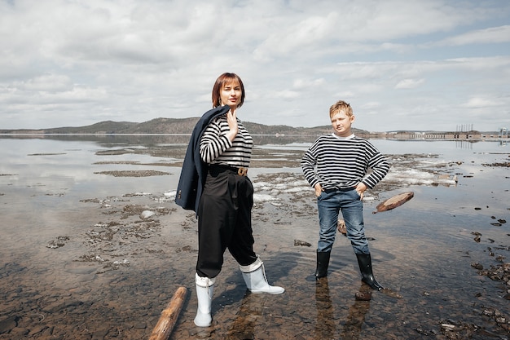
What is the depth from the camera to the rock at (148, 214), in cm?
899.2
